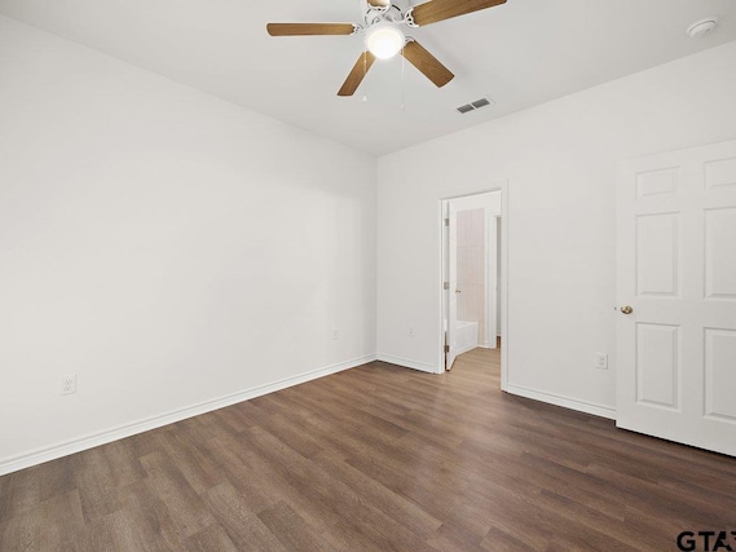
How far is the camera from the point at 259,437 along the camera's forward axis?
8.01ft

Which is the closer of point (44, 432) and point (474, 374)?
point (44, 432)

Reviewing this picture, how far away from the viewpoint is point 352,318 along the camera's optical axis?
4207mm

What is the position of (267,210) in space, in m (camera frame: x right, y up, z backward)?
(-1.04, 0.68, -3.33)

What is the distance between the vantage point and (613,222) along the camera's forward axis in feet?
8.68

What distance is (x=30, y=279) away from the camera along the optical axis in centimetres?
211

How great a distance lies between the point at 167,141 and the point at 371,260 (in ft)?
8.64

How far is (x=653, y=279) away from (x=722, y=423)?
40.6 inches

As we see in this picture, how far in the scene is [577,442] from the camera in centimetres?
230

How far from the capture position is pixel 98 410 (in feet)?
7.74

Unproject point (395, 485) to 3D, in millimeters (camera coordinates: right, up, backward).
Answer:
(160, -1223, -1873)

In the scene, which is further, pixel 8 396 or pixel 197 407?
pixel 197 407

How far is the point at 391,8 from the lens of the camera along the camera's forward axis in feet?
5.68

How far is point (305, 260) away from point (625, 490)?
126 inches

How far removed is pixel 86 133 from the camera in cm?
231

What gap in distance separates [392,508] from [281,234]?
2.65 meters

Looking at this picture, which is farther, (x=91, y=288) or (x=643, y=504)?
(x=91, y=288)

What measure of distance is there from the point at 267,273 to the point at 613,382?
3.29 metres

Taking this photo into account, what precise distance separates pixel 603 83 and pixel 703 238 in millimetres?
1482

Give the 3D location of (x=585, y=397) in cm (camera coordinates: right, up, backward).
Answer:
(191, -107, -279)

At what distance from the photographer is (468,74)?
8.44 ft

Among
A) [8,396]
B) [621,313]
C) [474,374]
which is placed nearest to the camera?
[8,396]

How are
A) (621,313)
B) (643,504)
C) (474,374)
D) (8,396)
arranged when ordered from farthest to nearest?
(474,374) > (621,313) > (8,396) > (643,504)
